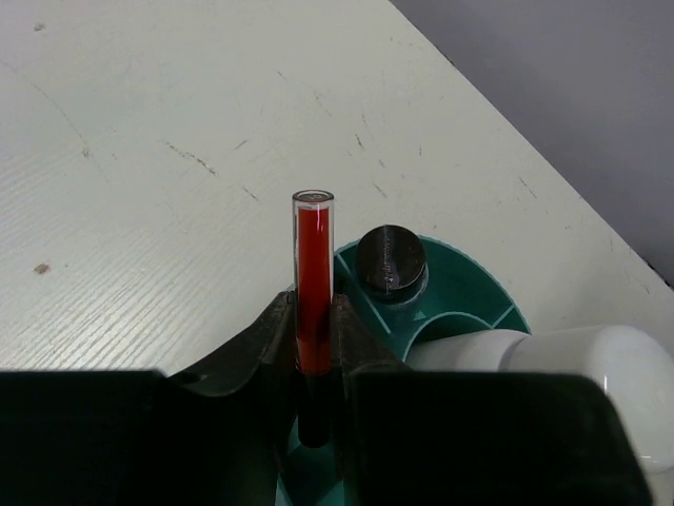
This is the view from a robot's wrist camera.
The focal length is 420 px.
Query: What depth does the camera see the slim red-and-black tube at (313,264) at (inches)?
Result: ~5.2 in
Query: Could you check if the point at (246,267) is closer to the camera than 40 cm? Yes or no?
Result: yes
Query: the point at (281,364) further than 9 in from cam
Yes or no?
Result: no
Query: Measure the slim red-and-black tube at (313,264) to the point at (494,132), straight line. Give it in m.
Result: ~0.348 m
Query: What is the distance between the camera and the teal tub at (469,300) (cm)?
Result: ~22.4 cm
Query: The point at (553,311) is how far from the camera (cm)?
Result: ~36.3 cm
